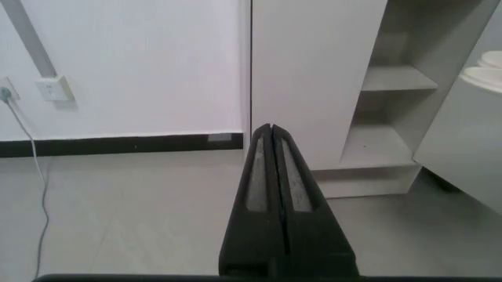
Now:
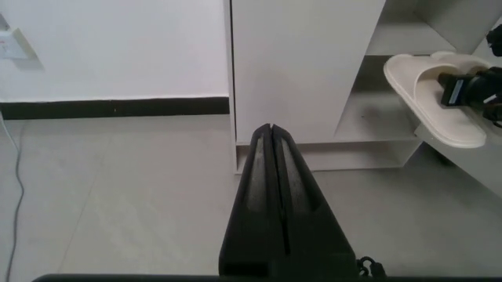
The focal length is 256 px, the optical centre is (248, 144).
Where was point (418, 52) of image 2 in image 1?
[407, 88]
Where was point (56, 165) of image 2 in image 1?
[80, 196]
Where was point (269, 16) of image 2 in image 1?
[282, 60]
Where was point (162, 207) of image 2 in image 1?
[180, 234]
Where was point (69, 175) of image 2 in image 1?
[92, 205]
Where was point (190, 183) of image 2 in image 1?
[206, 211]
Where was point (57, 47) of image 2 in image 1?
[93, 90]
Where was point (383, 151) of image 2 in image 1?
[386, 179]
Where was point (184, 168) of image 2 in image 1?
[201, 197]
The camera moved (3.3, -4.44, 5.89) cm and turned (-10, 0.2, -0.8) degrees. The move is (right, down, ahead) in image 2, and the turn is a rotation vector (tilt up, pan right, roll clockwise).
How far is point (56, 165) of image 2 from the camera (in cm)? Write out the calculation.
In image 1: (80, 196)
Lens distortion: small
With the camera's turn undone = (80, 196) rotated by (10, -0.2, 0.8) degrees = (82, 148)
Parallax in x = 82 − 56 = 26 px
Pixels from centre = 82 − 248 = -166 px
Depth = (focal length × move right − pixels from centre × move ahead) ÷ parallax = (256 × 3.3 − (-166) × 5.89) ÷ 26 = (844.8 − (-977.74)) ÷ 26 = 1822.54 ÷ 26 = 70.1 cm
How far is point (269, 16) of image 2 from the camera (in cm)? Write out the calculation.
In image 1: (282, 60)
Lens distortion: small
With the camera's turn undone = (282, 60) rotated by (10, -0.2, 0.8) degrees = (285, 8)
Parallax in x = 285 − 269 = 16 px
Pixels from centre = 285 − 248 = 37 px
Depth = (focal length × move right − pixels from centre × move ahead) ÷ parallax = (256 × 3.3 − 37 × 5.89) ÷ 16 = (844.8 − 217.93) ÷ 16 = 626.87 ÷ 16 = 39.2 cm
